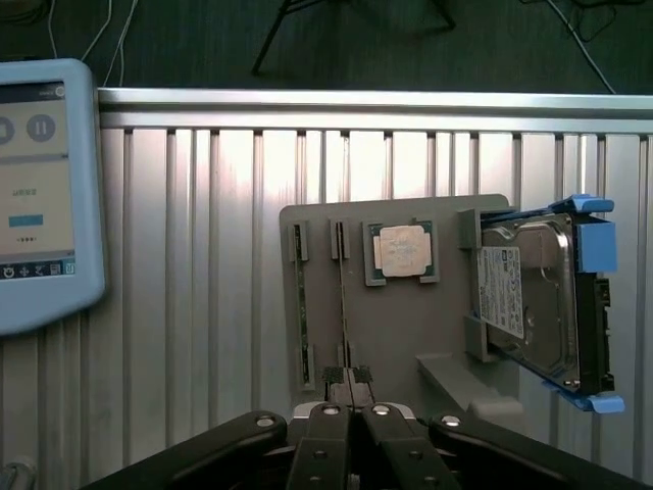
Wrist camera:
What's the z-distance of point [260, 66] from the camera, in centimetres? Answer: 120.1 cm
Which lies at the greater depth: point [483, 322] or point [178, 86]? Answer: point [178, 86]
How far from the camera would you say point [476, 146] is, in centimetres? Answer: 37.2 cm
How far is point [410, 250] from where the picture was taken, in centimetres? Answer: 34.8 cm
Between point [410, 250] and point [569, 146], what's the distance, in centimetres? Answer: 18.3 cm
